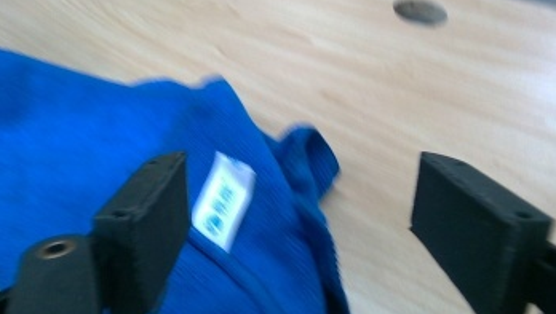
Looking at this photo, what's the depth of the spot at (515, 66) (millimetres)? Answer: ~277 millimetres
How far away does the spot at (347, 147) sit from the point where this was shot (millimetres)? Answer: ~215 millimetres
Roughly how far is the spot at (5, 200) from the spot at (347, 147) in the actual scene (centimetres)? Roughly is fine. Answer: ~19 centimetres
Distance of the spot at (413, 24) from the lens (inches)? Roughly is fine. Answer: ~12 inches
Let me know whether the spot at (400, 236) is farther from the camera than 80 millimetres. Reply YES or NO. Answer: YES
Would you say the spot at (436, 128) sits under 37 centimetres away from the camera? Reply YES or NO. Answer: YES
